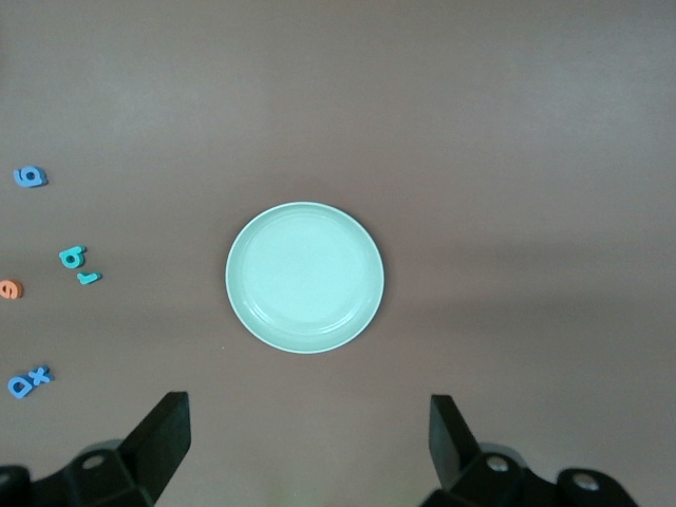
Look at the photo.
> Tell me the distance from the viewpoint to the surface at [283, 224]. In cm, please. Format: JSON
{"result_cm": 51.5}
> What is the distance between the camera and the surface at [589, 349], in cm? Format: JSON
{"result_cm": 55.4}
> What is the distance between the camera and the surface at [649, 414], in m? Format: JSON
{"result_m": 0.574}
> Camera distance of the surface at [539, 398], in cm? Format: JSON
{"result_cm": 57.2}
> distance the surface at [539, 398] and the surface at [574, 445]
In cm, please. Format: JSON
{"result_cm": 9.5}
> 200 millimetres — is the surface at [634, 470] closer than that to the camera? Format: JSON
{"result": false}
